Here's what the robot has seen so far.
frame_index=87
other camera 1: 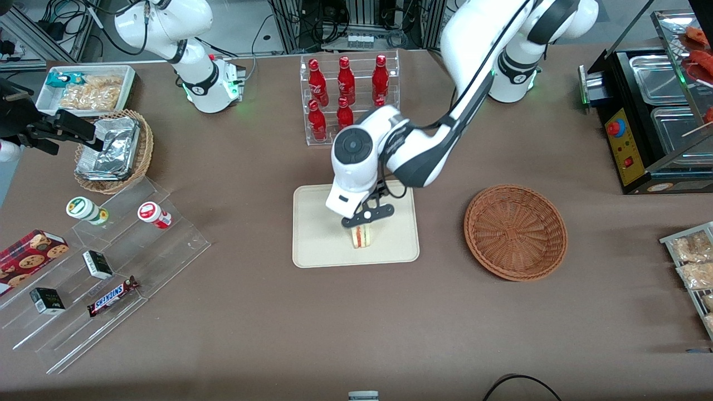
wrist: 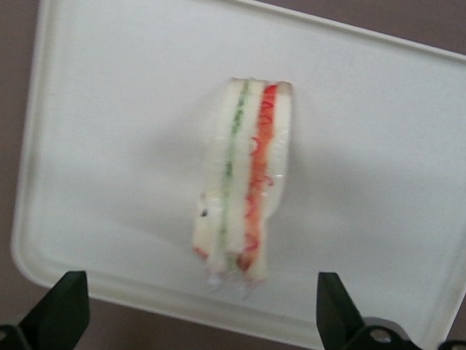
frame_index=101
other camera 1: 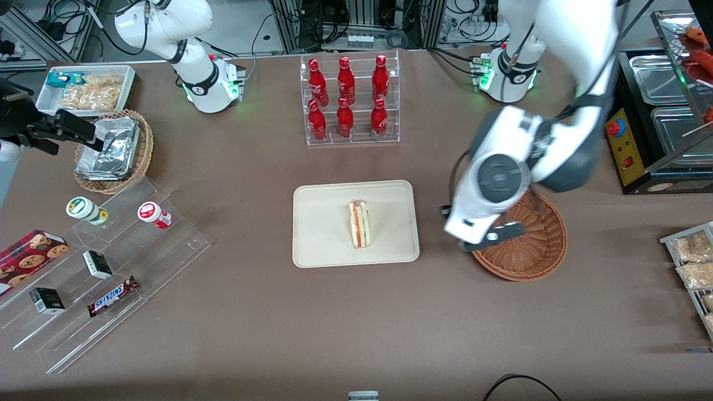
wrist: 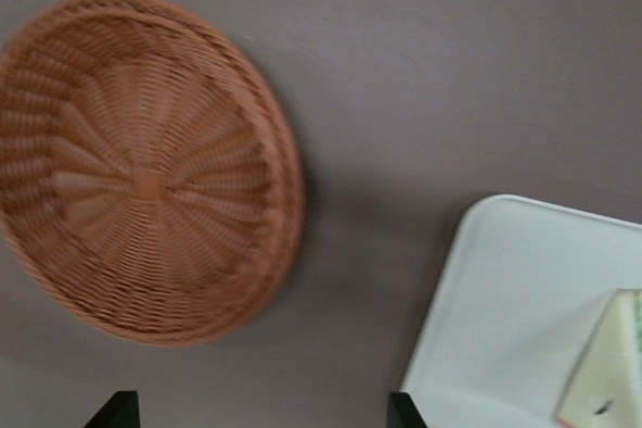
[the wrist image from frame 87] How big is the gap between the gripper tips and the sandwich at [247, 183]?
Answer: Approximately 11 cm
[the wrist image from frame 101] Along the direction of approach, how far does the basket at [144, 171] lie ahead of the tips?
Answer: Approximately 24 cm
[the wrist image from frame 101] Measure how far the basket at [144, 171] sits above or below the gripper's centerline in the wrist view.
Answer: Up by 10 cm
